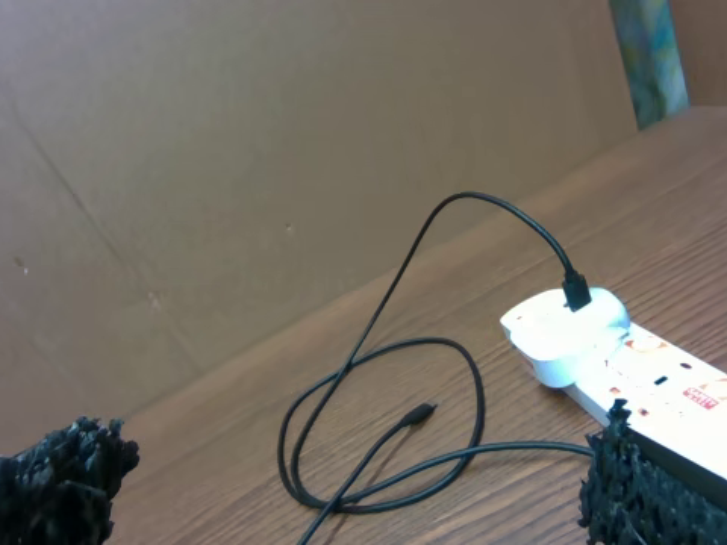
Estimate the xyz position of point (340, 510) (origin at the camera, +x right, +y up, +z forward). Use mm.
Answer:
(-16, -164, 337)

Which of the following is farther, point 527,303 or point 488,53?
point 488,53

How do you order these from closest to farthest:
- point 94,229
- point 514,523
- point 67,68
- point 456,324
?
point 514,523 < point 456,324 < point 67,68 < point 94,229

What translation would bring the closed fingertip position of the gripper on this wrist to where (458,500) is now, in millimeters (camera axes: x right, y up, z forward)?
(59, -106, 208)

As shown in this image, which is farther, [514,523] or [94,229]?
[94,229]

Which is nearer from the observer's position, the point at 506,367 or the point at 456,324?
the point at 506,367

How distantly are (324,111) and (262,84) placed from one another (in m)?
0.076

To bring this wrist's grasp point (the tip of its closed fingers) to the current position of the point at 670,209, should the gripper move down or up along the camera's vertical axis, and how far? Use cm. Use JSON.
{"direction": "up", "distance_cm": 9.4}

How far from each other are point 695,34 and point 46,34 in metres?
0.747

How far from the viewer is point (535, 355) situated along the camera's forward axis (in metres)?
0.309

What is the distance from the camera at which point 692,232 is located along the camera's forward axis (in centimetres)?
41.7

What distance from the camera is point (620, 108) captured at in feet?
2.094

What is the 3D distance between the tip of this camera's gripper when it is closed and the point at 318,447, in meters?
0.333

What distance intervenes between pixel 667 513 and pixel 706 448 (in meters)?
0.204

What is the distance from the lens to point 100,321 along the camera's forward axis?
60.1cm

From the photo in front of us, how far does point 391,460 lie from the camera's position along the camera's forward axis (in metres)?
0.357

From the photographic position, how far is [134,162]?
554 mm

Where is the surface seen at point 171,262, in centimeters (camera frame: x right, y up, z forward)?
(-23.3, 1.2, 59.5)

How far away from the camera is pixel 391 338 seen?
0.500 meters

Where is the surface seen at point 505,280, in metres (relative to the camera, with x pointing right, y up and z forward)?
(0.142, -0.008, 0.494)

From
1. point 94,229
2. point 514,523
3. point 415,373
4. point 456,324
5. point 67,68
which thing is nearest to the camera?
point 514,523

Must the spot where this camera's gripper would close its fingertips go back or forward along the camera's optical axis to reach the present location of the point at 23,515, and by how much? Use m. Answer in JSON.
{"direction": "back", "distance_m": 0.027}

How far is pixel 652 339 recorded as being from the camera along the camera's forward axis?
0.308 meters

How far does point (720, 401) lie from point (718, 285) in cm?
13.8

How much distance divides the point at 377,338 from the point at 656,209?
0.982 feet

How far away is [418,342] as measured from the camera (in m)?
0.469

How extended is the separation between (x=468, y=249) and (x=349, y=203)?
15.6 cm
